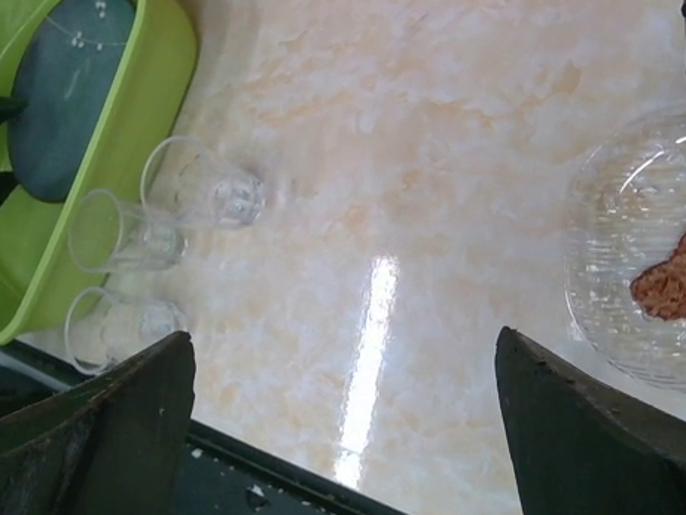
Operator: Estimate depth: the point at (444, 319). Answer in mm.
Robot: Maybe 360 mm.
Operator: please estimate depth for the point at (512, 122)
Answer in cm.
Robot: It's roughly 35.2 cm from the lens.
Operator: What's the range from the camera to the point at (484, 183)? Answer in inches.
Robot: Close to 14.1 in.
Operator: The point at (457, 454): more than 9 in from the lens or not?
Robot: yes
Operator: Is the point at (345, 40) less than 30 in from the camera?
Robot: yes
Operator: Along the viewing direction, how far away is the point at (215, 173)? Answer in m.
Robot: Close to 0.478 m.
